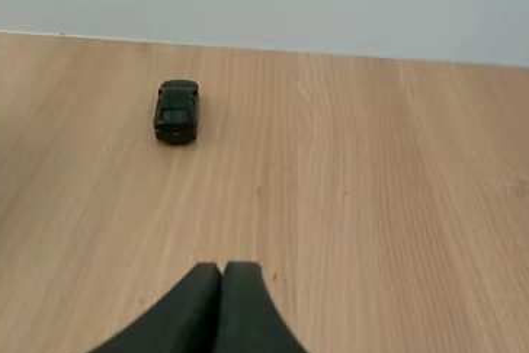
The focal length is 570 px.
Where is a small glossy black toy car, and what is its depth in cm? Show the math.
Position in the image: (178, 95)
Opposite edges: (156, 111), (198, 111)
Apparent size = 198 − 156 = 42 px
Real size ≈ 2.7 cm
Distance = focal length × real size ÷ apparent size = 570 × 2.7 ÷ 42 = 36.6 cm
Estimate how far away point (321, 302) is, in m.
0.271
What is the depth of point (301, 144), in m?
0.377
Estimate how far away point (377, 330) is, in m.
0.260
